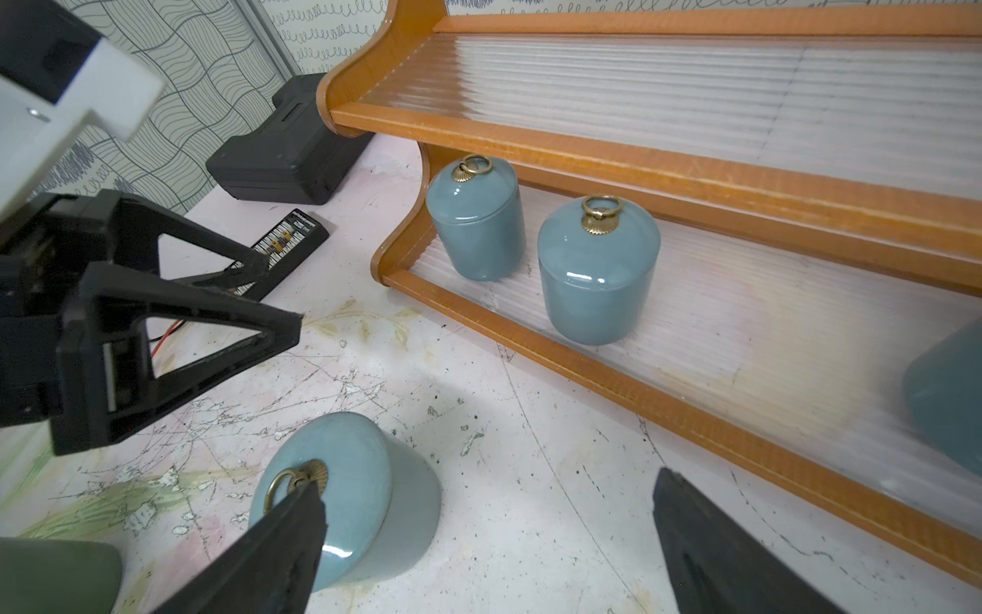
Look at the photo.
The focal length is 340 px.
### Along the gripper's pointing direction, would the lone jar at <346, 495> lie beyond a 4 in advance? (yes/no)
no

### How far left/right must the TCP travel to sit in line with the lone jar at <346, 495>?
About 0.071 m left.

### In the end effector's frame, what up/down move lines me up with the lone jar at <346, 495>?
It's 0.070 m down.

